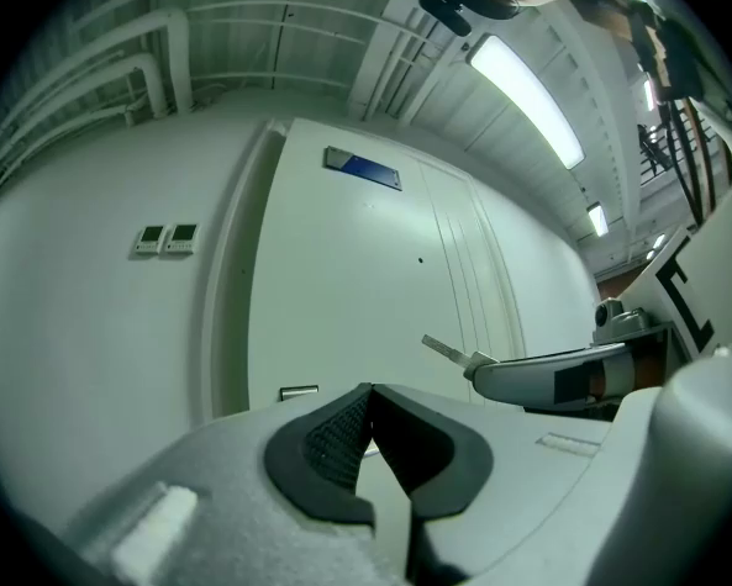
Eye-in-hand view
Point (440, 190) to point (384, 123), how far?
A. 2.6 inches
B. 10.4 inches
C. 20.6 inches
D. 5.2 inches
C
Depth difference? point (462, 307) vs. point (305, 280).
A. 6.0 inches
B. 4.2 inches
A
Find the distance between point (384, 123) and the camera.
A. 51.3 inches
B. 11.0 inches
C. 30.7 inches
D. 18.4 inches
C
So how far away from us is point (389, 253) in this picture?
A. 10.8 inches
B. 18.3 inches
B
How distant is point (528, 188) from point (537, 344)?
A. 32.9 inches
B. 143.2 inches
C. 68.6 inches
C
How much extra distance from the camera does point (528, 188) have compared with point (440, 190)?
A. 7.0 inches
B. 13.9 inches
C. 27.5 inches
D. 3.5 inches
C
Determine the distance from point (462, 307) to point (389, 253).
A. 2.0 inches
B. 3.5 inches
C. 6.1 inches
D. 10.7 inches
D
